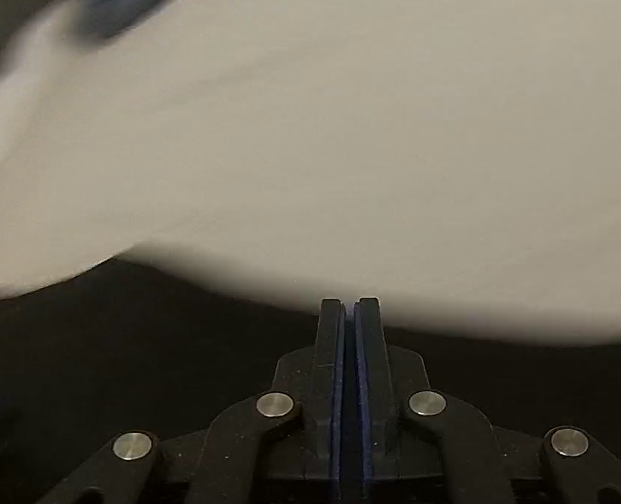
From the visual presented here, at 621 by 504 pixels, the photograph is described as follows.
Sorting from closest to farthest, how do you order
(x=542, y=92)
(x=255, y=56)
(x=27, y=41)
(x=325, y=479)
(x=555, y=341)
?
1. (x=325, y=479)
2. (x=555, y=341)
3. (x=542, y=92)
4. (x=255, y=56)
5. (x=27, y=41)

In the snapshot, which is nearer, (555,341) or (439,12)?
(555,341)

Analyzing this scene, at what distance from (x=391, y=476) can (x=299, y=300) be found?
0.197m

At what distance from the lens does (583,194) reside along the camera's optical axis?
20.7cm

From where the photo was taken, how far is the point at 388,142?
0.307 m

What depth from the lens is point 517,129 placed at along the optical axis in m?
0.255

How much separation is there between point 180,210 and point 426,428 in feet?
1.146

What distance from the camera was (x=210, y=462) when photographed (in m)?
0.071

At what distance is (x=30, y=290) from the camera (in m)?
0.466

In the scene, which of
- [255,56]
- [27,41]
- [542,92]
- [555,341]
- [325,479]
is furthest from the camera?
[27,41]

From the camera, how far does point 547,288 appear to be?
0.192 metres

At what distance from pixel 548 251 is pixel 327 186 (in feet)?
0.524

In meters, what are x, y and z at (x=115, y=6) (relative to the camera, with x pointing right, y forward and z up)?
(-0.472, 0.910, 0.562)

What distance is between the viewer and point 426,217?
0.841ft

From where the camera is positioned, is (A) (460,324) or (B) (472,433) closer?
(B) (472,433)

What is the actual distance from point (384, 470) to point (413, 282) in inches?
6.61

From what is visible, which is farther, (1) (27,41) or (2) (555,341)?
(1) (27,41)

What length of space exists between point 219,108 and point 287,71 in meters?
0.084

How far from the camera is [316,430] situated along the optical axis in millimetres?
81

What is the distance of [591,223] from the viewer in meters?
0.196

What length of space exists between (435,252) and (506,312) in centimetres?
5.6

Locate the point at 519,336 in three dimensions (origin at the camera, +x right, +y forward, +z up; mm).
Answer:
(91, 187, -39)

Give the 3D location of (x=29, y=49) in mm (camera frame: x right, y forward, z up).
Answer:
(-902, 1161, 606)
